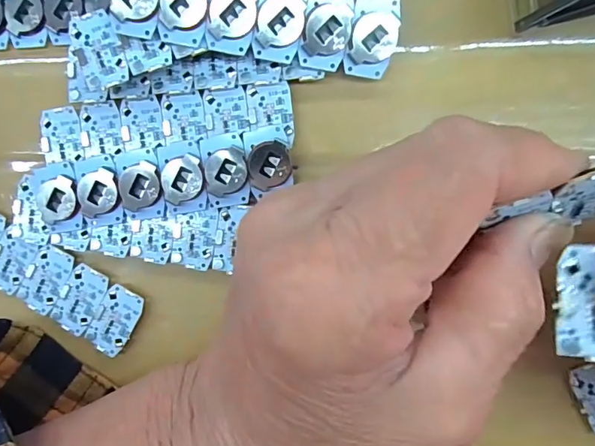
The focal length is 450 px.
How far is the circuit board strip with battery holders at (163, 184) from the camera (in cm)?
18.9
